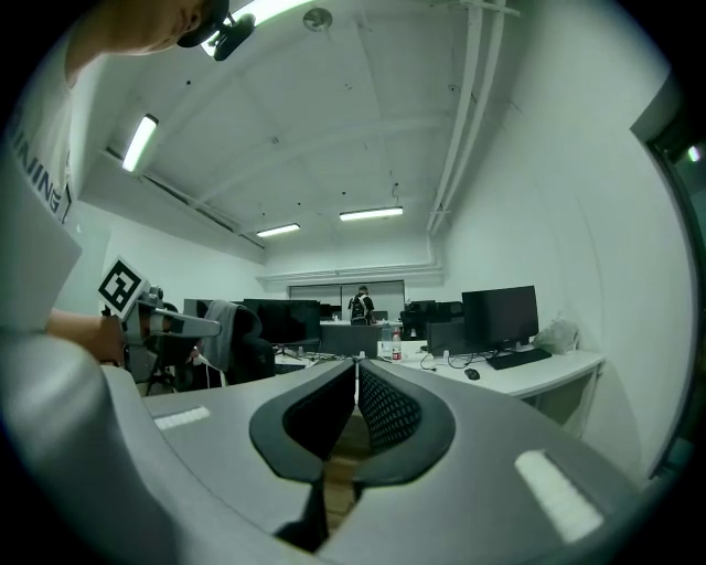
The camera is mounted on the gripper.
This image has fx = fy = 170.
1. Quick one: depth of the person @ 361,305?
3.31 metres
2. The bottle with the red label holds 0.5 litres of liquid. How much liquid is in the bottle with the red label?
0.5 litres
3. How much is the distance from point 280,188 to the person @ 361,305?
2.90 metres
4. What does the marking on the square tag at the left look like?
It's a black-and-white blocky pattern, like a fiducial marker.
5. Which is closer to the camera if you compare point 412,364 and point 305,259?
Point 412,364
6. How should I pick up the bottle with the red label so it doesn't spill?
Grip it gently around the middle and keep it upright as you lift.
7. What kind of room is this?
An office with computer desks
